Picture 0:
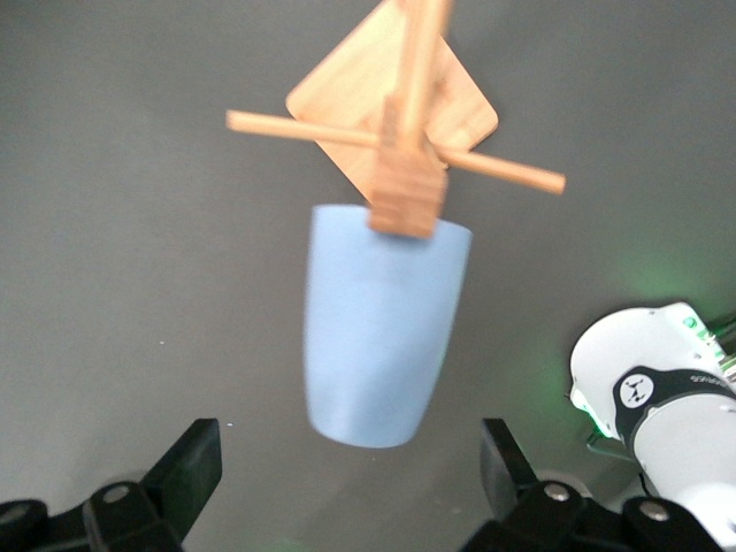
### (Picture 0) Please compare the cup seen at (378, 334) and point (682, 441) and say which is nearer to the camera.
The cup seen at (378, 334)

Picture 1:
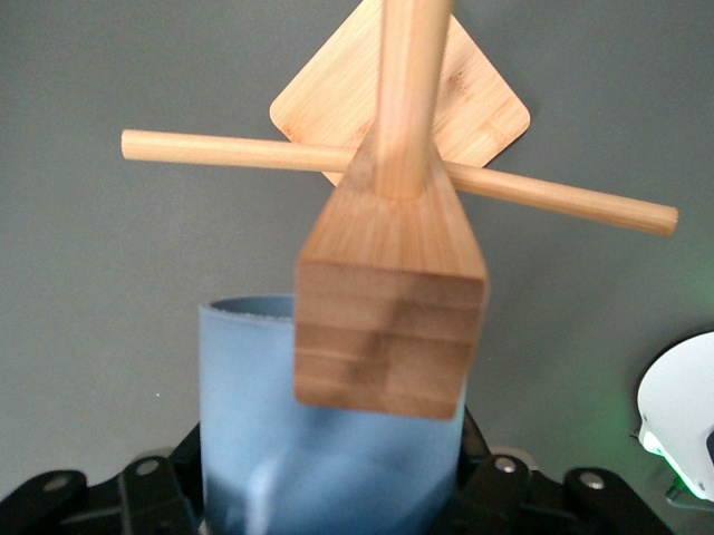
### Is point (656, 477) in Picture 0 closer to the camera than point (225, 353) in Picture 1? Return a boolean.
False

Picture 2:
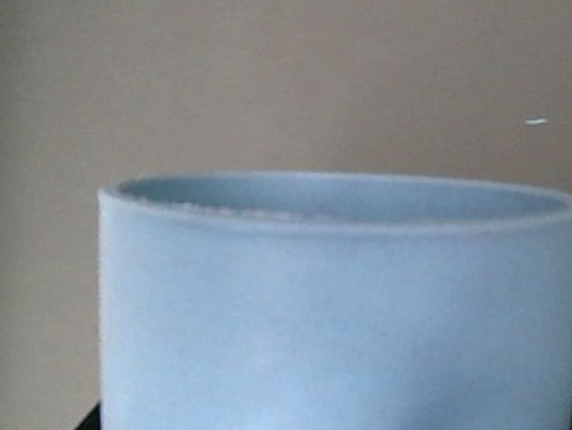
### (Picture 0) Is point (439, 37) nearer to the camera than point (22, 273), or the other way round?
Point (439, 37)

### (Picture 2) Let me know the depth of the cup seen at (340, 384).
Approx. 94 mm

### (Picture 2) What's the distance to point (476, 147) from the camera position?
Approx. 618 mm

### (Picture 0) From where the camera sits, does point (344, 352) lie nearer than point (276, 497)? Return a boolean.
True

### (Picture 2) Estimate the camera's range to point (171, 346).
Approx. 101 mm

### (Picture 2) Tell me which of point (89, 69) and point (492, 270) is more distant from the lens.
Point (89, 69)

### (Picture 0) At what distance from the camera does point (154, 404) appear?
Approx. 648 mm

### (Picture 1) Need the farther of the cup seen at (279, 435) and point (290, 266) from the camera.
Point (290, 266)

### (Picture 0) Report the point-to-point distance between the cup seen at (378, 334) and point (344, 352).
Approx. 17 mm

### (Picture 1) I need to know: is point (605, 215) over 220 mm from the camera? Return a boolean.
False

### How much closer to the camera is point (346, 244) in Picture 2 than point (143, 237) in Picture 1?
345 mm

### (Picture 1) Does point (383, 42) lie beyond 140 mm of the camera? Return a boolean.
False

